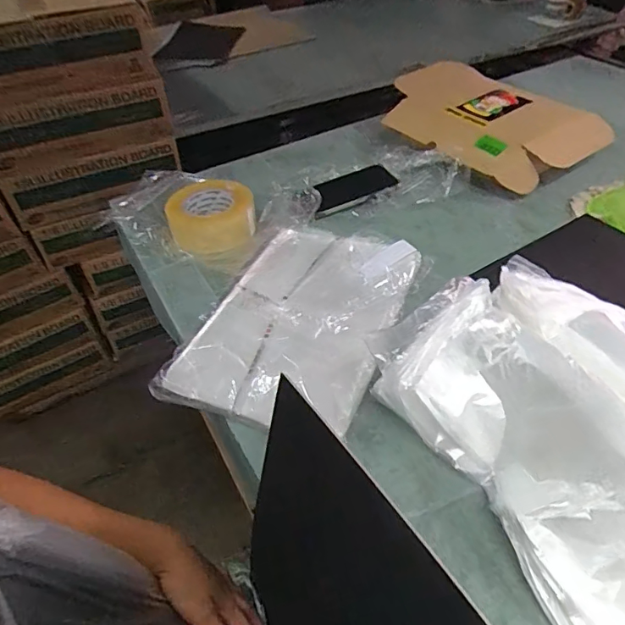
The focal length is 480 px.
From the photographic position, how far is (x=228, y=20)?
8.190 feet

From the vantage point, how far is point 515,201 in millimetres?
787

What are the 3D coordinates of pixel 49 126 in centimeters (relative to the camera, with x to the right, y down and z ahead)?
(-65.8, -46.5, 120.4)

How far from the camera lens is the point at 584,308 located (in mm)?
453

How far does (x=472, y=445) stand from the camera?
0.466m

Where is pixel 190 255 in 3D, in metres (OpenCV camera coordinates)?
(-0.194, -0.091, 0.769)

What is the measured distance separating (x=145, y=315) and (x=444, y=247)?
3.756 ft

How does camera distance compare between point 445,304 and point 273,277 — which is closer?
point 445,304

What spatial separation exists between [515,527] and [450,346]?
0.544ft

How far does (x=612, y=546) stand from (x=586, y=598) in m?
0.047

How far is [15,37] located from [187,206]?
1.973ft

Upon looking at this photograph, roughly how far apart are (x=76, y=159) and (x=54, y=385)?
0.793 meters

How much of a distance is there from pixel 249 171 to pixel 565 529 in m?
0.802

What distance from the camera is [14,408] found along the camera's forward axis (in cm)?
159.9

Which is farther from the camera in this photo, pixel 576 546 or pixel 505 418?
pixel 505 418

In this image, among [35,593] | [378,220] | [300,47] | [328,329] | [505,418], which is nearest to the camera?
[35,593]

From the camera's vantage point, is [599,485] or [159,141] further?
[159,141]

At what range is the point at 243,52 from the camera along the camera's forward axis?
6.884ft

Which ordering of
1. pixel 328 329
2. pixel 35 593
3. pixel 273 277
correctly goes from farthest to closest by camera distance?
pixel 273 277 → pixel 328 329 → pixel 35 593

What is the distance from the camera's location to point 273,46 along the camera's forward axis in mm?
2236

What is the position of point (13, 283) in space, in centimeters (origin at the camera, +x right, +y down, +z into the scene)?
(-85.3, -8.3, 137.1)

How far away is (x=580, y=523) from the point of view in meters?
0.385

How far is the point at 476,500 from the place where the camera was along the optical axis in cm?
45.5
